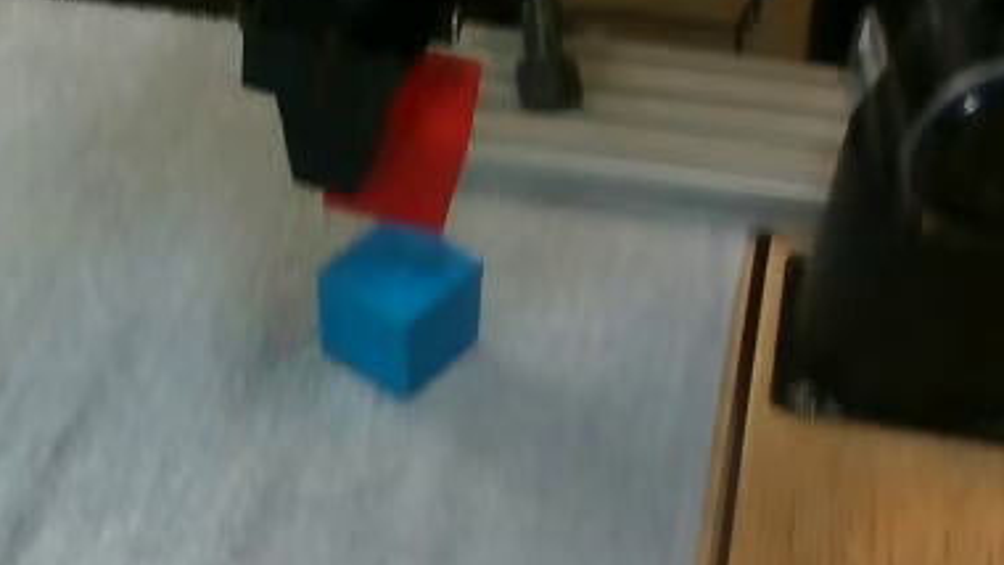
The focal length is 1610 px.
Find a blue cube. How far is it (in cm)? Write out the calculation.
Pixel: (400, 297)
Endpoints: (330, 264), (468, 347)
Span in the image = √((468 - 330)² + (347 - 264)²) = 161 px
Physical span ≈ 5.4 cm
Distance from the camera = focal length × physical span / span in the image = 1610 × 5.4 / 161 = 54.0 cm
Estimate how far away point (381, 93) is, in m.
0.452
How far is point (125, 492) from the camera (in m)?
0.502
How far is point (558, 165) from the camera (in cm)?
58.7
